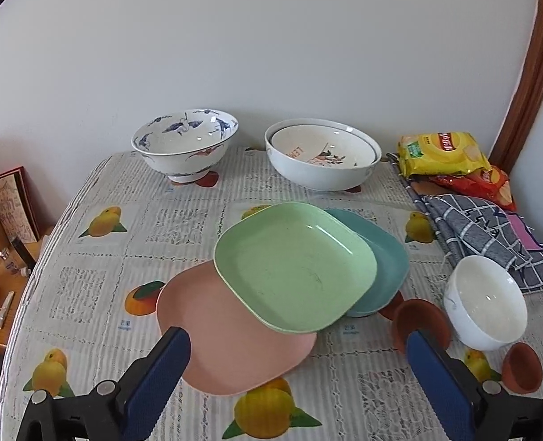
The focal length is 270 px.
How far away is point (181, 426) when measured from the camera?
7.20 inches

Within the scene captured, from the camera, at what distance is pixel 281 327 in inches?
8.30

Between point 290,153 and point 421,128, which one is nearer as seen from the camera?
point 290,153

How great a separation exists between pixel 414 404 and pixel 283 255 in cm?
21.2

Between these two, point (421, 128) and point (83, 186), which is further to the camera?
point (421, 128)

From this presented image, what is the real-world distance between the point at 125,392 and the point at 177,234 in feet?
1.005

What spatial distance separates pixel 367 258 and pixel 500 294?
20.3 cm

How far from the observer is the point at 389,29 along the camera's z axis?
0.405 m

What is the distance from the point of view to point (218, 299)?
278 mm

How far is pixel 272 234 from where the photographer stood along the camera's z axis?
303mm

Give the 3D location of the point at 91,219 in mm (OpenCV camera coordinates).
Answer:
(-292, -11, 375)

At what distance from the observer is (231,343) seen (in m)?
0.246

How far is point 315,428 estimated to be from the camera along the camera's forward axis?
0.188 m

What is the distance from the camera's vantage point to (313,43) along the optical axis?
1.430 ft

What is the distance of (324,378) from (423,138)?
477 millimetres

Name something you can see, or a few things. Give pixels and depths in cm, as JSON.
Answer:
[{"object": "green plate", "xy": [297, 265], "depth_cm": 28.5}]

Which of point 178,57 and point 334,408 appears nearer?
point 334,408

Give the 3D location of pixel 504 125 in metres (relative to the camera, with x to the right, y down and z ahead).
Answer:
(0.605, -0.282, 0.501)
